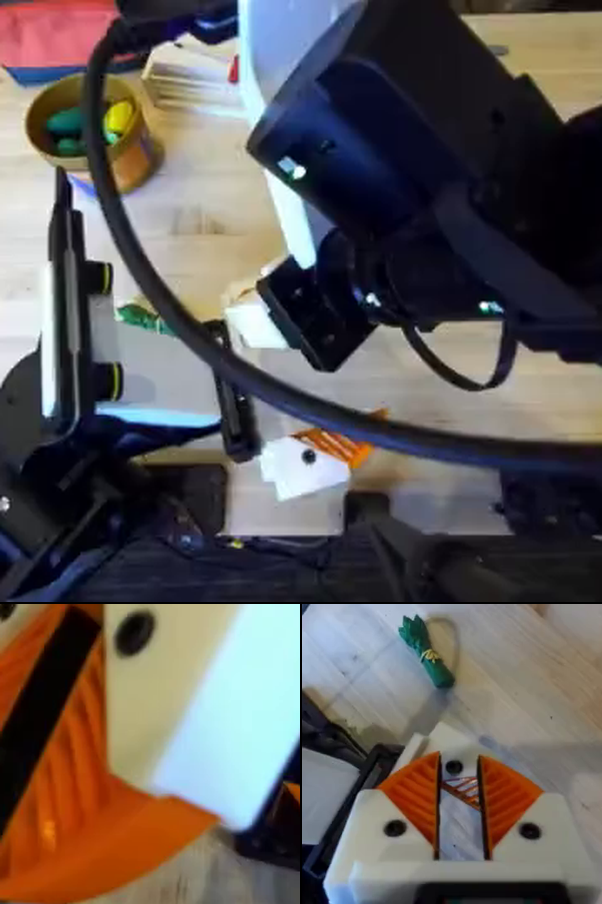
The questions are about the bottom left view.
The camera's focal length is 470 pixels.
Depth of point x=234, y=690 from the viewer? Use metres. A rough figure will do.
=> ~0.10 metres
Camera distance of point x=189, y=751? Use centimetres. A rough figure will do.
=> ~10 centimetres
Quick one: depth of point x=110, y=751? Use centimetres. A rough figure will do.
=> ~11 centimetres
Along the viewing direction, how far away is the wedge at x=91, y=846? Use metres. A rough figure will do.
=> ~0.11 metres
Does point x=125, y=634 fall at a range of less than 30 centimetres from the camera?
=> Yes
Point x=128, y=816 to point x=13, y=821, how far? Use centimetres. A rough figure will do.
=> ~4 centimetres
